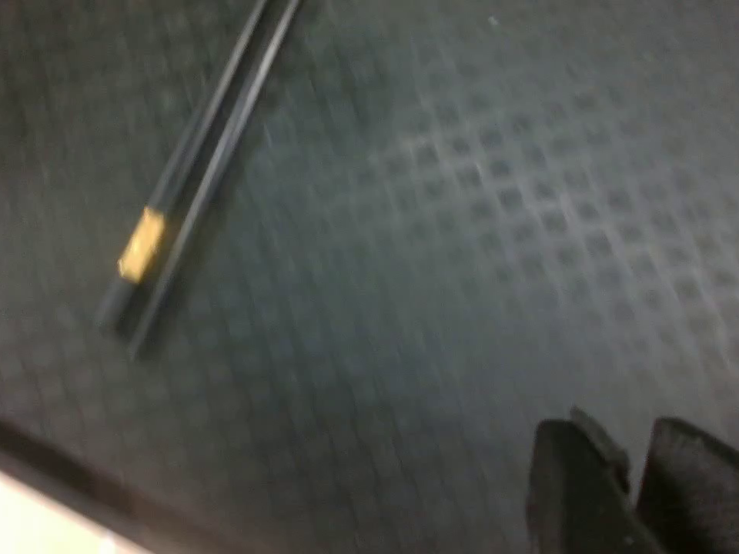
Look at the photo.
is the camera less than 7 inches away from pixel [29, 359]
Nope.

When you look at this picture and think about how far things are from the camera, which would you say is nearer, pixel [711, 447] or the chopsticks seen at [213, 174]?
Pixel [711, 447].

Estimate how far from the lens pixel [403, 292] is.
Around 8.9 inches.

